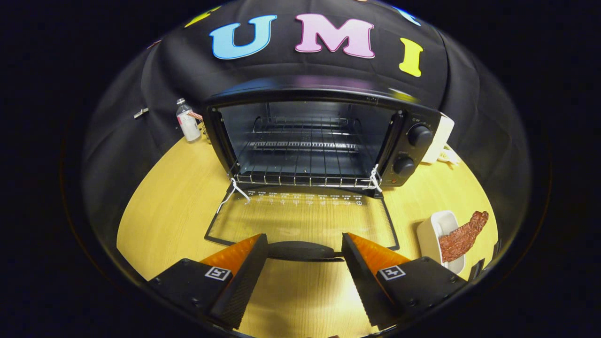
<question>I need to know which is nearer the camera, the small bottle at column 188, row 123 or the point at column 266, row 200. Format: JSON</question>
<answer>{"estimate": "point at column 266, row 200"}</answer>
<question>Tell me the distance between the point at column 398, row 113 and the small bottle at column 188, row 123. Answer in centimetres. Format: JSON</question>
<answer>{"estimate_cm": 53.9}</answer>
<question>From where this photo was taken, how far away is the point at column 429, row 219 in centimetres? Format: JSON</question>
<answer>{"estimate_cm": 16.3}</answer>
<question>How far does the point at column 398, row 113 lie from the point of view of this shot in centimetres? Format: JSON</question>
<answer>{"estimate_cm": 14.8}</answer>
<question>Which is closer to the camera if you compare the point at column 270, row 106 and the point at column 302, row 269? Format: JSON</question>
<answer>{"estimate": "point at column 302, row 269"}</answer>
